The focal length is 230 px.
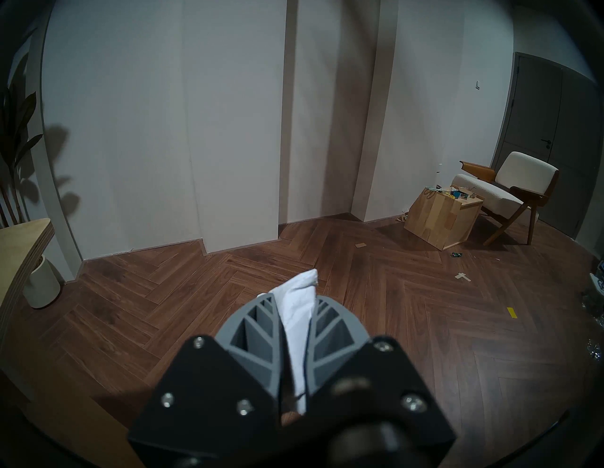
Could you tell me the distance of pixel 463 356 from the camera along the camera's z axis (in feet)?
2.85

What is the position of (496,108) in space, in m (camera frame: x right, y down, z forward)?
(2.698, -1.680, 2.530)

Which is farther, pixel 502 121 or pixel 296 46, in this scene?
pixel 502 121

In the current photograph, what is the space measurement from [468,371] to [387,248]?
3.030ft

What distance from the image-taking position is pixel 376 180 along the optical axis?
5.923 feet

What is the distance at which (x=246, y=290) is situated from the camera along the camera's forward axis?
1.18 meters

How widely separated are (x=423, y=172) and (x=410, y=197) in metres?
0.26

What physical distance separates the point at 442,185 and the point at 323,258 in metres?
2.16

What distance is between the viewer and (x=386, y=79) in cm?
145.7

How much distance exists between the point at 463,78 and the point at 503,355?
263.2 cm

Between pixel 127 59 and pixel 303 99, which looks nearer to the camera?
pixel 127 59

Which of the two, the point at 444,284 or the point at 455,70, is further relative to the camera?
the point at 455,70

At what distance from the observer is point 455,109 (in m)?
2.18

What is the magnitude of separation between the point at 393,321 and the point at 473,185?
5.201ft

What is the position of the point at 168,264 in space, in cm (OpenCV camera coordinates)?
(-76.4, 18.9, 131.0)

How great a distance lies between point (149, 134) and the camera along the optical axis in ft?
3.76

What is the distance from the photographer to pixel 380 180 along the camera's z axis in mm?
1830

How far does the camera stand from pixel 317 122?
1560 mm

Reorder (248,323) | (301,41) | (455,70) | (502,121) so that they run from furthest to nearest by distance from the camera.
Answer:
1. (502,121)
2. (455,70)
3. (301,41)
4. (248,323)

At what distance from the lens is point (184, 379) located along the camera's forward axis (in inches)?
2.48

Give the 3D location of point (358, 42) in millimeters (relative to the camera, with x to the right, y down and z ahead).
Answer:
(425, -1307, 1399)

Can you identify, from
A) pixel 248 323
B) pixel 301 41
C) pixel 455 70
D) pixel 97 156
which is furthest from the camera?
pixel 455 70

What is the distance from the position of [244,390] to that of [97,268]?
1.66 meters
